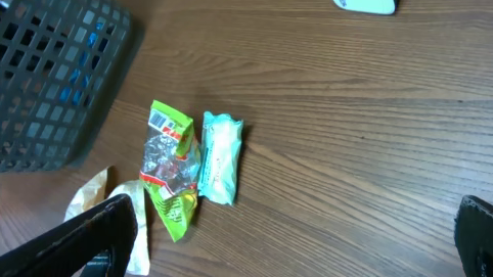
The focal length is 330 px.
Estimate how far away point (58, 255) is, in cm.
6.6
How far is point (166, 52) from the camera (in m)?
0.647
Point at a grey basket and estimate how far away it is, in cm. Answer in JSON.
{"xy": [54, 43], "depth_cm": 55.2}
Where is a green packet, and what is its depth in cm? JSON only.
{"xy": [172, 153], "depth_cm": 46.6}
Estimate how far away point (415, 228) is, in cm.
34.6
